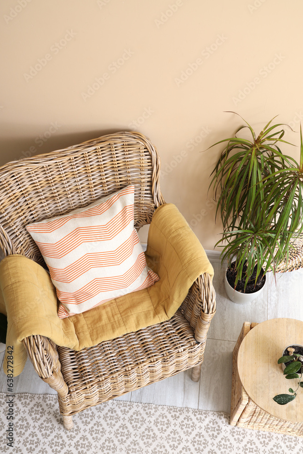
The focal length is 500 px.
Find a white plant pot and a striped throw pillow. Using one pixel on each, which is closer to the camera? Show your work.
White plant pot: pixel (240, 294), depth ≈ 237.4 cm
Striped throw pillow: pixel (93, 253), depth ≈ 192.0 cm
Compare the depths: 192.0 < 237.4
Answer: striped throw pillow
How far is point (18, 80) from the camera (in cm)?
187.0
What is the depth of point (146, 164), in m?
2.006
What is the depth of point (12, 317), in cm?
176.9
